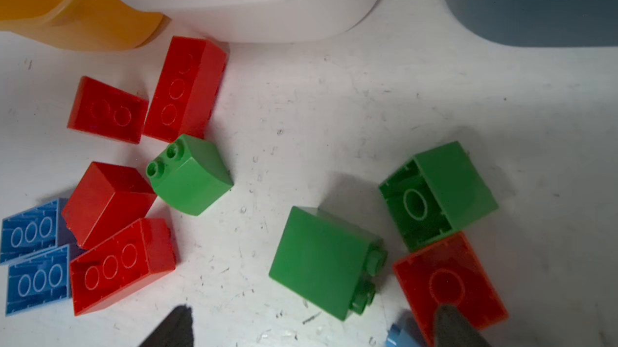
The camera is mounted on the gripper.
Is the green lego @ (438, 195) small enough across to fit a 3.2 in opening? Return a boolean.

True

